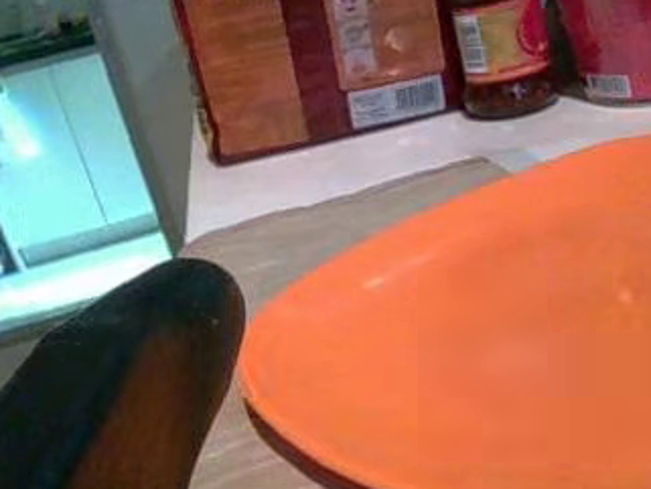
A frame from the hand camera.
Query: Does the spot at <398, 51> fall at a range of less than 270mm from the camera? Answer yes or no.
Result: no
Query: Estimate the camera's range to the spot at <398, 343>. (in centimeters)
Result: 25.4cm
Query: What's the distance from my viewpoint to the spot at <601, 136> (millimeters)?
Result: 433mm
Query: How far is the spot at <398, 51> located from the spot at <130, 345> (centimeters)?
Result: 47.1cm
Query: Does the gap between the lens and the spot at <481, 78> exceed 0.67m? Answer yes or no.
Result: no
